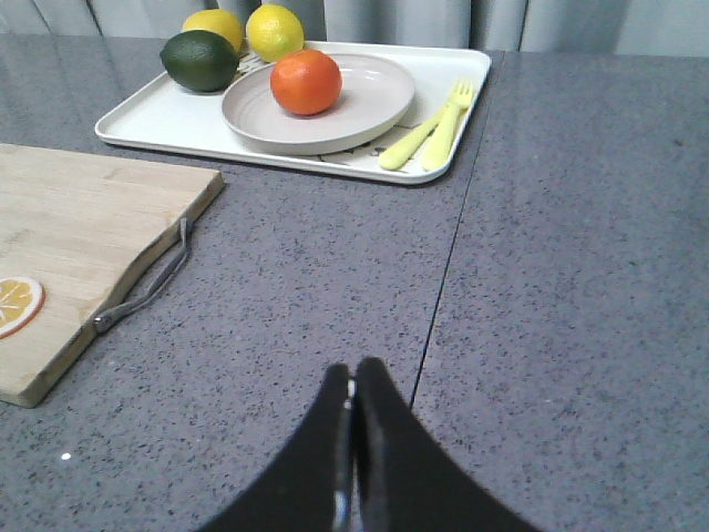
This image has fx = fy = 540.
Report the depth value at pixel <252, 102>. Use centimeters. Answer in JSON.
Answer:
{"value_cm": 59.5}
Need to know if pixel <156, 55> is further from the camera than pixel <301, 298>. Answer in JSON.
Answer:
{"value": true}
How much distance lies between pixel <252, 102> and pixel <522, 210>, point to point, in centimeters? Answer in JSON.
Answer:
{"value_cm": 31.9}
